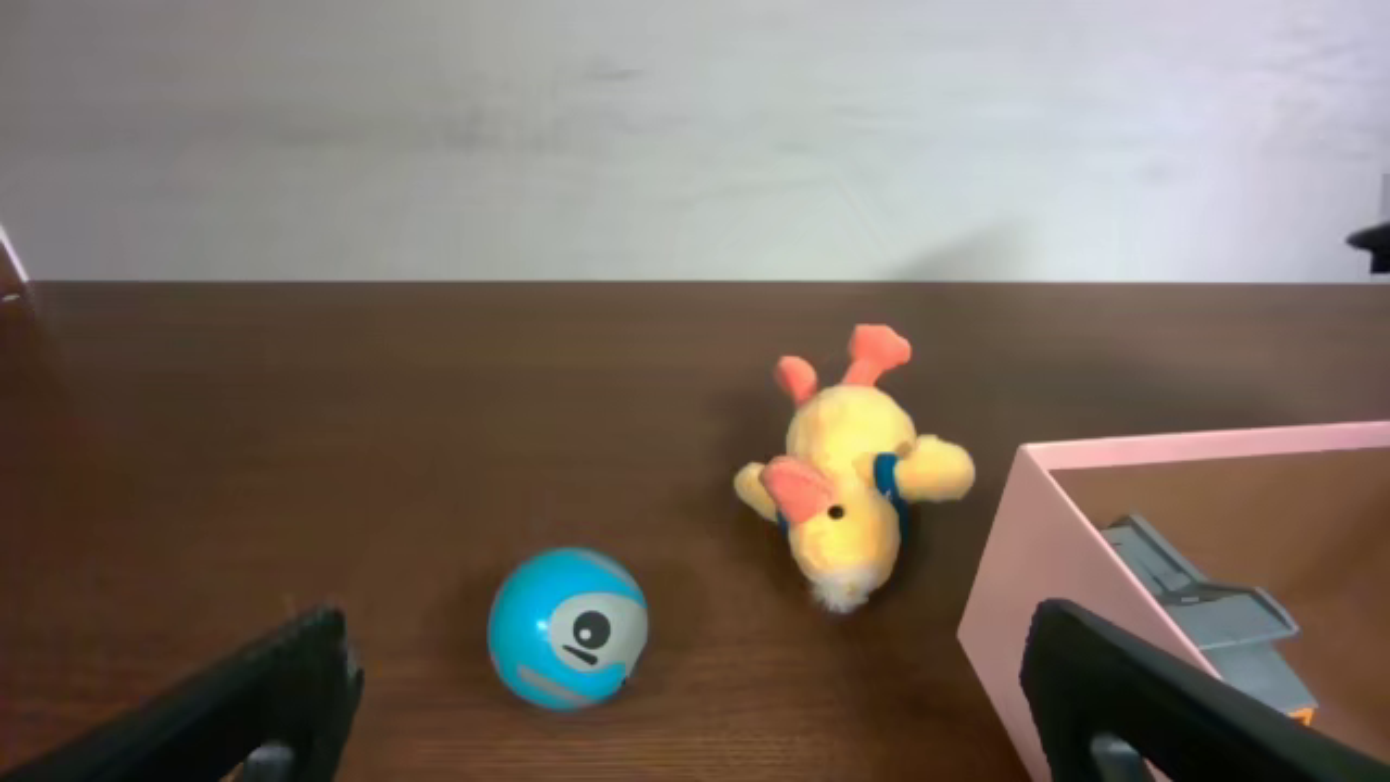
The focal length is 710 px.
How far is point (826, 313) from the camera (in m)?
0.574
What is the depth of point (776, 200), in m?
0.589
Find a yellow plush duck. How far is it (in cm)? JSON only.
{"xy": [861, 468], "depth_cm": 32.7}
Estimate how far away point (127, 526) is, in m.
0.348
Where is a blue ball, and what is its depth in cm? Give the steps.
Pixel: (567, 622)
Edges: (567, 548), (567, 709)
Size in the image = 709 - 548 = 161 px
Real size: about 5.5 cm
Depth = focal length * real size / size in the image = 710 * 5.5 / 161 = 24.3 cm
